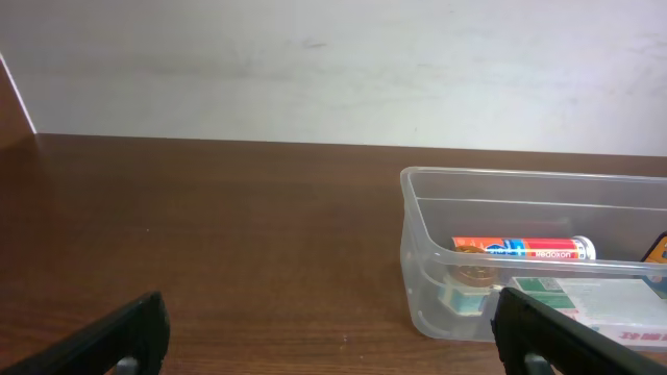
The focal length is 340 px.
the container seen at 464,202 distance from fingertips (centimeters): 29
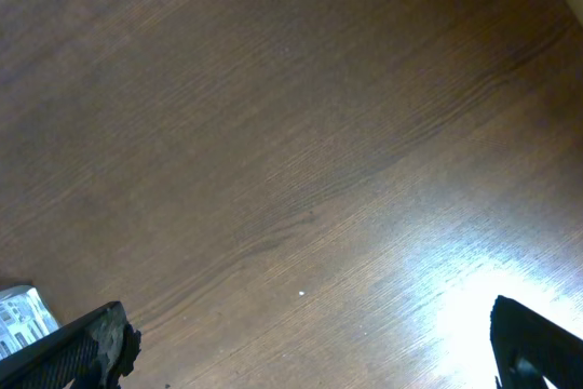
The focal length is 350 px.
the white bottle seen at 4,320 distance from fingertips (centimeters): 37
